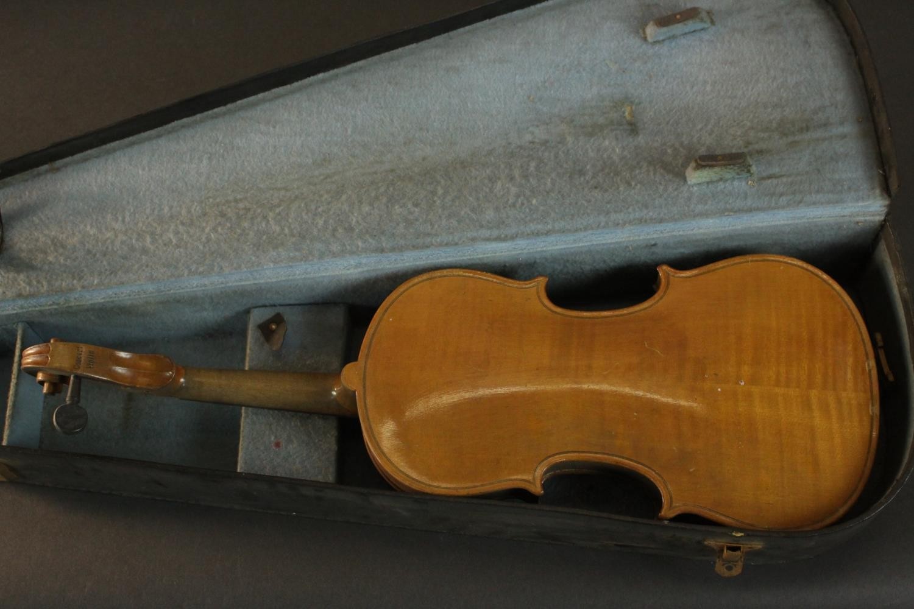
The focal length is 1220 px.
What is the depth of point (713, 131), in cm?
87.3
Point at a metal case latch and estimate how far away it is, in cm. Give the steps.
Pixel: (730, 556)
Endpoints: (714, 564), (760, 544)
Span in the image = √((760 − 714)² + (564 − 544)²) = 50 px
Physical span ≈ 3.4 cm
Distance from the camera = focal length × physical span / span in the image = 1220 × 3.4 / 50 = 83.0 cm
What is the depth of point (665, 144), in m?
0.875
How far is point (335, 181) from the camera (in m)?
0.901
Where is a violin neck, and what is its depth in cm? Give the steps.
Pixel: (186, 380)
Endpoints: (22, 358), (354, 402)
Span in the image = √((354 − 22)² + (402 − 358)²) = 335 px
Physical span ≈ 23.1 cm
Distance from the camera = focal length × physical span / span in the image = 1220 × 23.1 / 335 = 84.1 cm
